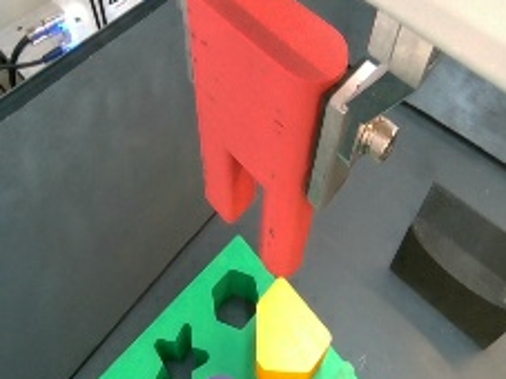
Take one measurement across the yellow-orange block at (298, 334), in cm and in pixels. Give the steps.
Real size ≈ 6.2 cm
Opposite edges: (257, 334), (328, 334)
Apparent size = 328 - 257 = 71 px
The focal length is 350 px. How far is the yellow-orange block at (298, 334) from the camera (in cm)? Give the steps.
Distance from the camera = focal length * real size / apparent size = 350 * 6.2 / 71 = 30.6 cm
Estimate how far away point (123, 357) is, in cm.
34.8
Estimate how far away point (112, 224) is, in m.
0.407
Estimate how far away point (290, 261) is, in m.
0.183
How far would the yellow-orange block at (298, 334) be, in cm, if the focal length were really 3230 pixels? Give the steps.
Distance from the camera = focal length * real size / apparent size = 3230 * 6.2 / 71 = 282.1 cm
